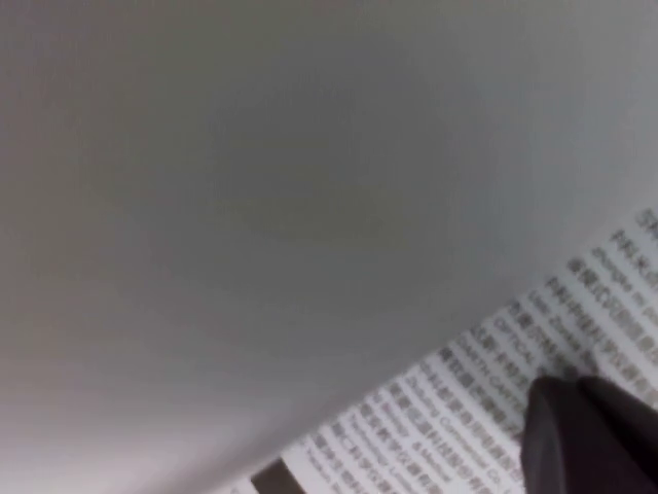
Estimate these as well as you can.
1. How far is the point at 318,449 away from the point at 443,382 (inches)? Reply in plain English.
That's roughly 1.3 inches.
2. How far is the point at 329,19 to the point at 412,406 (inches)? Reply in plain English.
Straight line: 3.3 inches.
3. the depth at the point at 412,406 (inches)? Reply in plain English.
It's about 5.4 inches away.
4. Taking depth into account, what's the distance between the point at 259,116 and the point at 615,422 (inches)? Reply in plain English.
Just about 3.5 inches.
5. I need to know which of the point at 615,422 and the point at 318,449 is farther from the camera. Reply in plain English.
The more distant is the point at 318,449.
